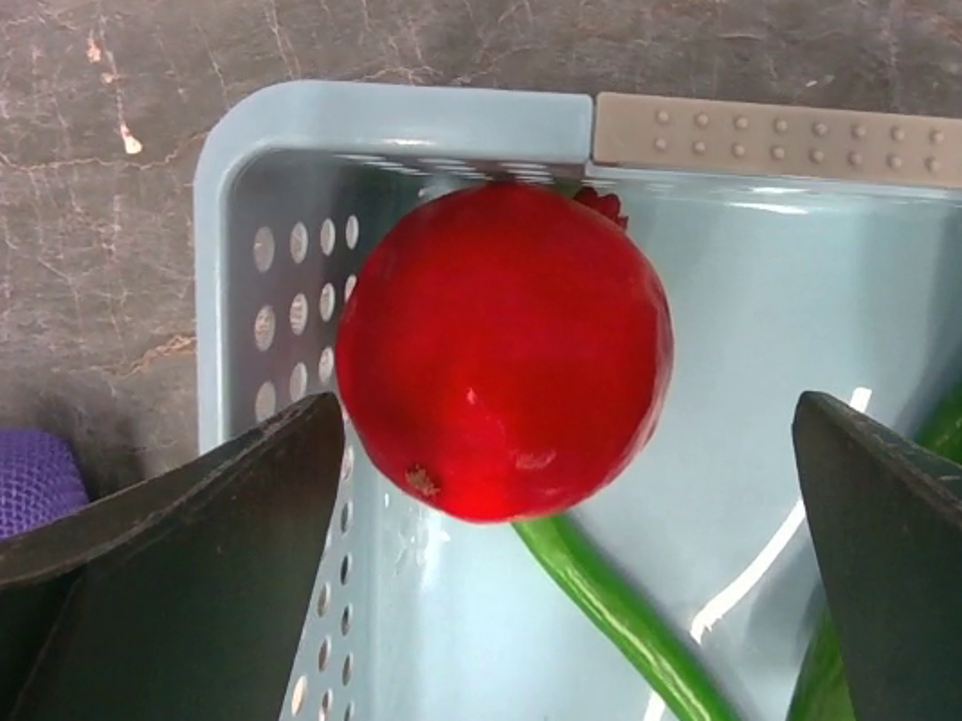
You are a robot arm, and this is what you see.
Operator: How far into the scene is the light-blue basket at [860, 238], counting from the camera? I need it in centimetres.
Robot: About 20.9 centimetres
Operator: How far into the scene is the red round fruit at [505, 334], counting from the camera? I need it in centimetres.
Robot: About 14.5 centimetres
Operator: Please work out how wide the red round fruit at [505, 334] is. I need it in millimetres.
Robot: About 66 millimetres
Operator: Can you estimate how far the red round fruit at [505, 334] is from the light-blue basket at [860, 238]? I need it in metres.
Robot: About 0.112 metres
